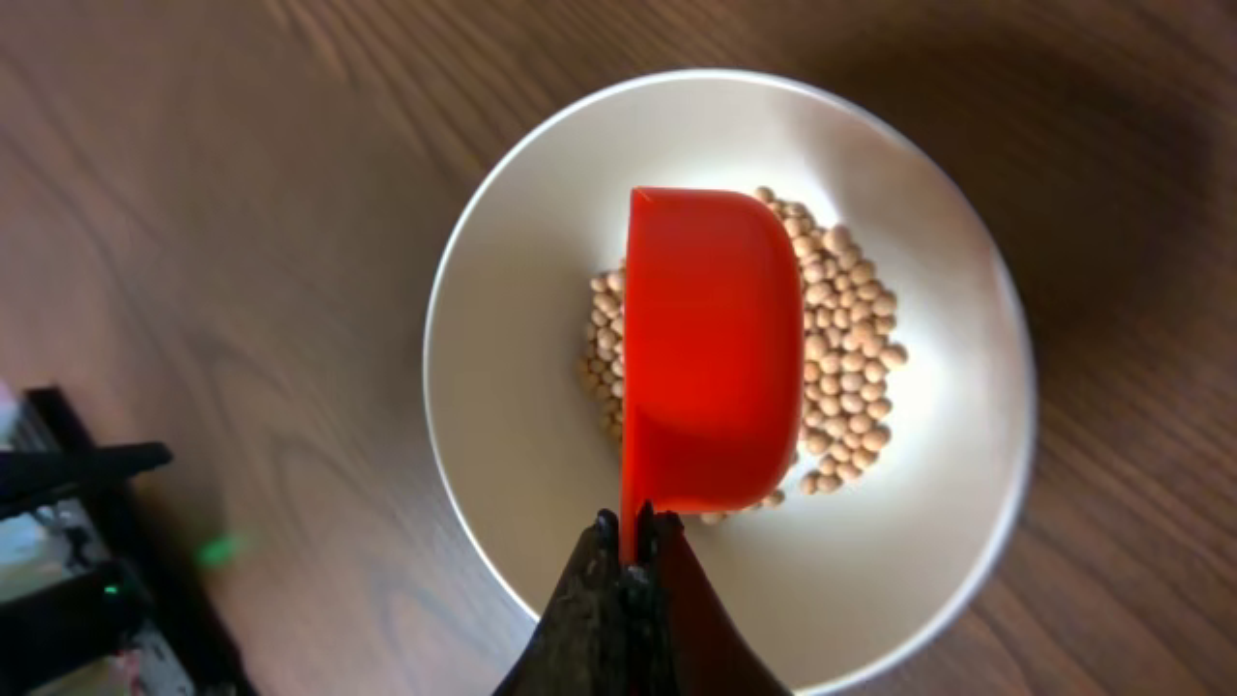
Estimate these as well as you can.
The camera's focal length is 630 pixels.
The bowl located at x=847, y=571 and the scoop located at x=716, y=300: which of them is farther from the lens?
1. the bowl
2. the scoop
1.
